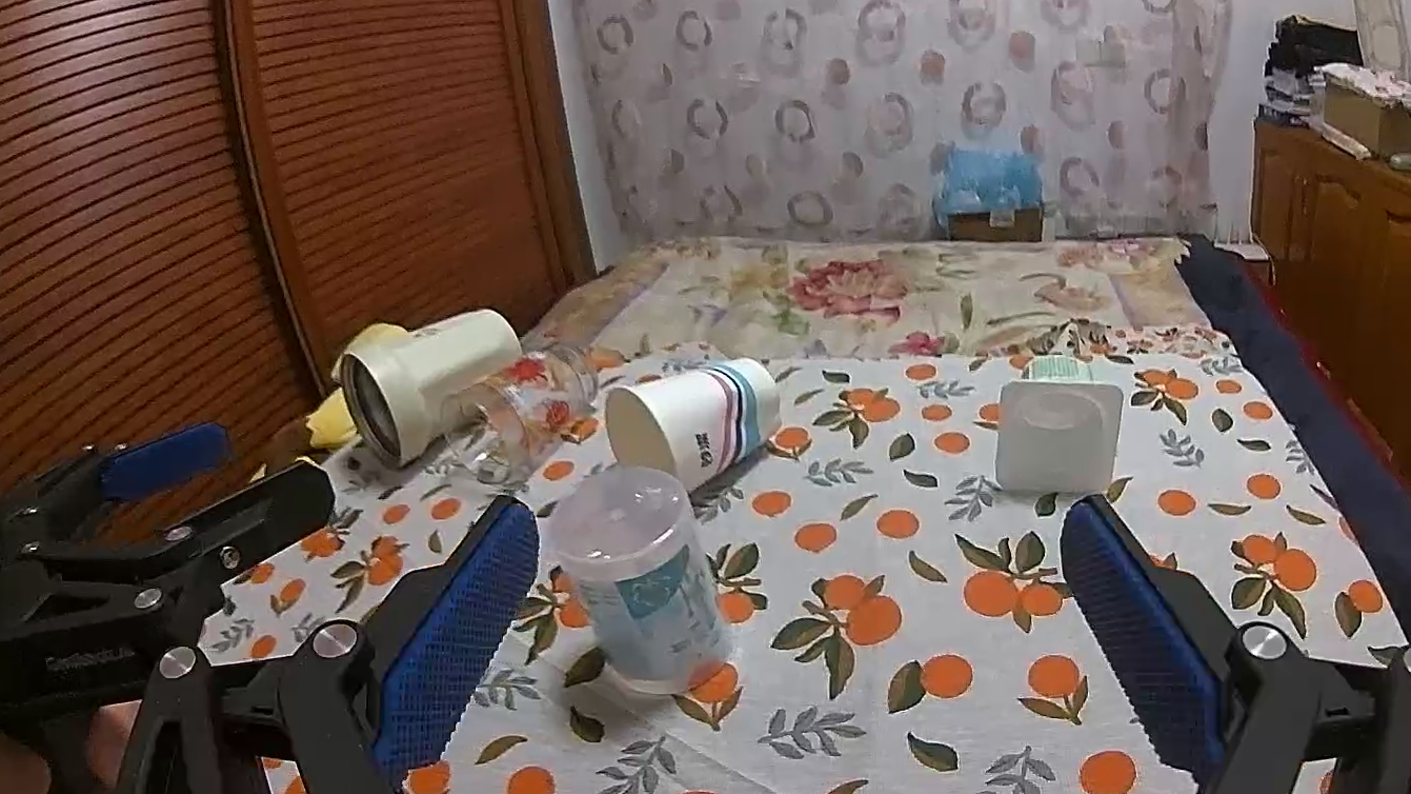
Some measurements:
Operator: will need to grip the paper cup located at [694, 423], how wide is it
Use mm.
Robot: Looks like 59mm.
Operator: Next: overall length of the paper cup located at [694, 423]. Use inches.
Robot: Maybe 3.9in.
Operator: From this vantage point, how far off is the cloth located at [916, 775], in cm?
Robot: Its depth is about 18.7cm.
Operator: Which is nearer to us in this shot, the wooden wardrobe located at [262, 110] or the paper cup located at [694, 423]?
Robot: That's the paper cup.
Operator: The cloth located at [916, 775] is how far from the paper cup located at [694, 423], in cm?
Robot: That's roughly 20.6cm.
